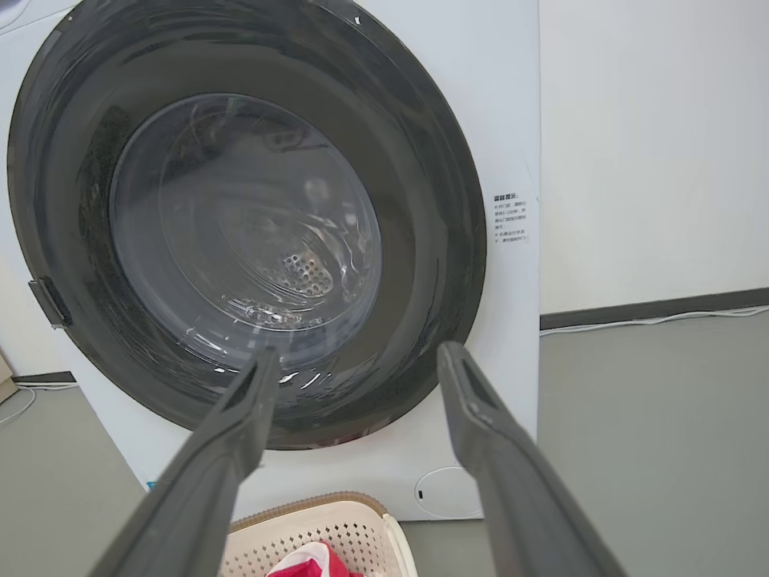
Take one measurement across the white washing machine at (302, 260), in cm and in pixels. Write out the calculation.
True size ≈ 58.3 cm
Edge pixels: (7, 260), (537, 260)
Size in pixels = 537 - 7 = 530 px
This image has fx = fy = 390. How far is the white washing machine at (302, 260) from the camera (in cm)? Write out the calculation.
Depth = focal length × true size / size in pixels = 390 × 58.3 / 530 = 42.9 cm
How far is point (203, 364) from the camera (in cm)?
46.4
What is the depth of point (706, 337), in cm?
78.6
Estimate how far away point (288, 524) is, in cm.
48.8
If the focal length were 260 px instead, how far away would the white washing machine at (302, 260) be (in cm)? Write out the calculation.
Depth = focal length × true size / size in pixels = 260 × 58.3 / 530 = 28.6 cm
